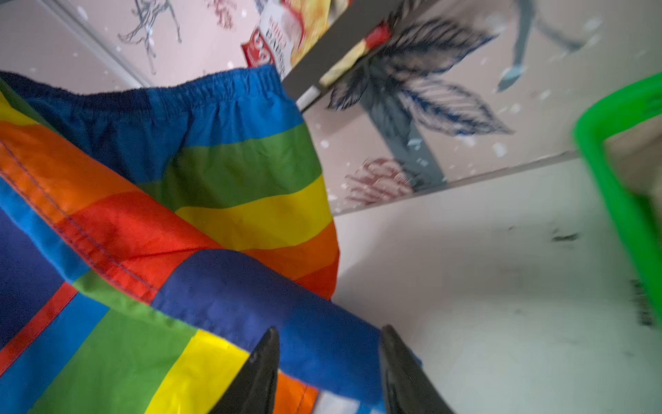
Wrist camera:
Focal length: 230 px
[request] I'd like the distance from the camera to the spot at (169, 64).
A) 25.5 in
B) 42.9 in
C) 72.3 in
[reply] A) 25.5 in
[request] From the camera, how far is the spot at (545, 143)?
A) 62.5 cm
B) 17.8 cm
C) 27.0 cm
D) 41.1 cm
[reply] D) 41.1 cm
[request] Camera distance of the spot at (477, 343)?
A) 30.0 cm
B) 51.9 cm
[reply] A) 30.0 cm
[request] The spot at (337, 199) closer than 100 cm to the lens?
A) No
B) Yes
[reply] B) Yes
